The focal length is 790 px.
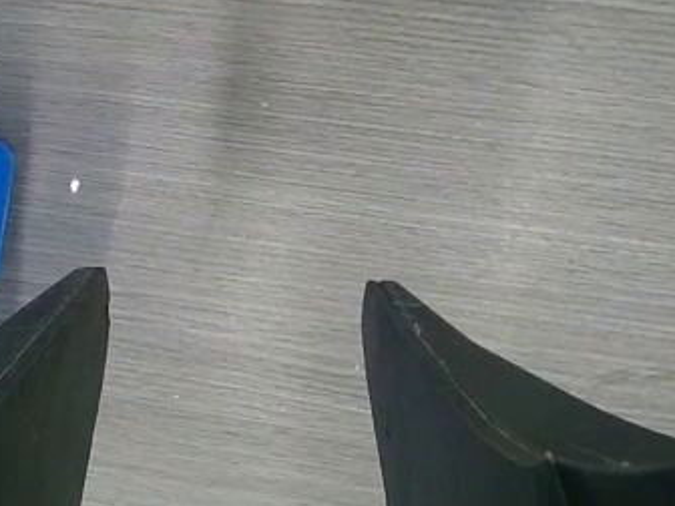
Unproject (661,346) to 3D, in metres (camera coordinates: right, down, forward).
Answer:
(0.124, 0.035, 0.322)

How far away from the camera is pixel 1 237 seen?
301 mm

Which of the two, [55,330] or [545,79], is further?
[545,79]

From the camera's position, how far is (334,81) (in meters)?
0.292

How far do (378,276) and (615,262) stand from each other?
89mm

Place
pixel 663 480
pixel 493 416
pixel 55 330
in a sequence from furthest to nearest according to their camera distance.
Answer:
pixel 55 330 > pixel 493 416 > pixel 663 480

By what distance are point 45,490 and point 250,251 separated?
208mm

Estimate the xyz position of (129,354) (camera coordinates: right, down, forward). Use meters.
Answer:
(-0.086, 0.042, 0.322)

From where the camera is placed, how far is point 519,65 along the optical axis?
0.291 meters

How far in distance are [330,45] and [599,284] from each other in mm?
137

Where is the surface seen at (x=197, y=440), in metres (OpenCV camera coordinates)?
(-0.059, 0.079, 0.333)

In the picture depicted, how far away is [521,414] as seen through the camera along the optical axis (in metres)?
0.086

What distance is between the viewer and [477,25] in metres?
0.287

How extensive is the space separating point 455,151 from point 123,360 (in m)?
0.158

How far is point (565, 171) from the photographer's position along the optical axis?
0.991ft

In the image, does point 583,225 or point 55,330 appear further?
point 583,225

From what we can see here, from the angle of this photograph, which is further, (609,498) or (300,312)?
(300,312)

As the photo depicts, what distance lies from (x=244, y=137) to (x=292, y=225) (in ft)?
0.129

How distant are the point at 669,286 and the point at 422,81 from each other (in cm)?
12.3

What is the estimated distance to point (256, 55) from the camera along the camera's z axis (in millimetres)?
289

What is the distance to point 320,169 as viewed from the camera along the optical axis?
30.1 centimetres

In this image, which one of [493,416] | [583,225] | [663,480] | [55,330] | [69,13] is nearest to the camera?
[663,480]

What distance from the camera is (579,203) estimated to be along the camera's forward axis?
1.003 feet
